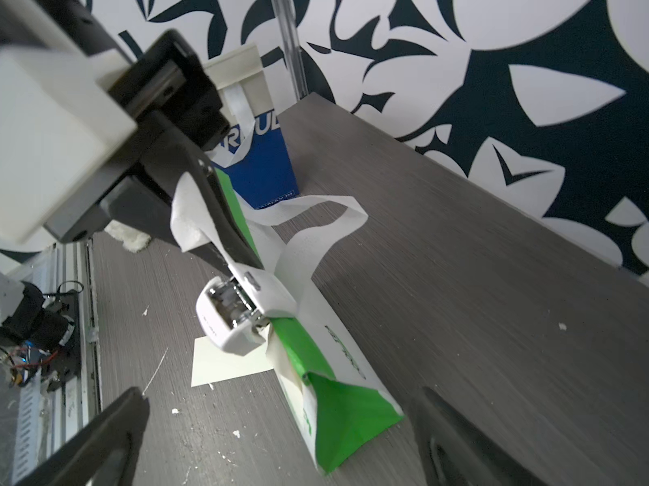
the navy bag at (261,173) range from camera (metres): 0.476
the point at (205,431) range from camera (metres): 0.351
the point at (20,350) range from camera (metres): 0.419
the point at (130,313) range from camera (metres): 0.474
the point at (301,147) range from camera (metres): 0.650
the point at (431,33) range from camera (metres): 0.441
